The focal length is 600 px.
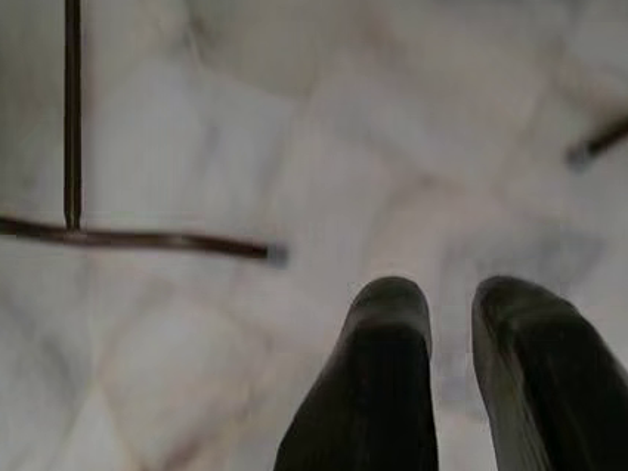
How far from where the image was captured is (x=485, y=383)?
8.5 centimetres

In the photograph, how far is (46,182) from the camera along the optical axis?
0.905 meters

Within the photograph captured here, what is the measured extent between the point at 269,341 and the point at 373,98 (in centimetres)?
36.4

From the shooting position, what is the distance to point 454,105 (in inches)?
32.33

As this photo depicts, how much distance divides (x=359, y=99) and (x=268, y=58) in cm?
15.2

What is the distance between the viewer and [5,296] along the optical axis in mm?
880

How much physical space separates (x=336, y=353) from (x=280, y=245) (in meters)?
0.726

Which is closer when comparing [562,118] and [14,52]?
[562,118]

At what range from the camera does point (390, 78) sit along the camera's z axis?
2.777 ft

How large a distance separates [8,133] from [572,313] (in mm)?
1010

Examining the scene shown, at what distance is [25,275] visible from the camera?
879 millimetres

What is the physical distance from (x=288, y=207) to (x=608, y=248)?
41.0 cm

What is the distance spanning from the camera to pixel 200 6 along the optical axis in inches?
37.18

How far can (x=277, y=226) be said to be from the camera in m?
0.810

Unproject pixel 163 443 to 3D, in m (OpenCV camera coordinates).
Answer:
(-0.183, 0.255, 0.735)

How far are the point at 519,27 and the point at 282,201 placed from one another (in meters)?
0.413

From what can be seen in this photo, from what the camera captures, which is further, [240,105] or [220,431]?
[240,105]

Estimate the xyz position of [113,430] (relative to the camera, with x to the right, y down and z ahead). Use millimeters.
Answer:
(-251, 245, 763)

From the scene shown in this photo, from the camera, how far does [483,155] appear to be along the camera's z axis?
0.793 m

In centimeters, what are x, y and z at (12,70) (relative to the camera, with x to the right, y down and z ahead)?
(-45.7, -25.1, 97.7)

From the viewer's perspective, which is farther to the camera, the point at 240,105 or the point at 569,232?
the point at 240,105
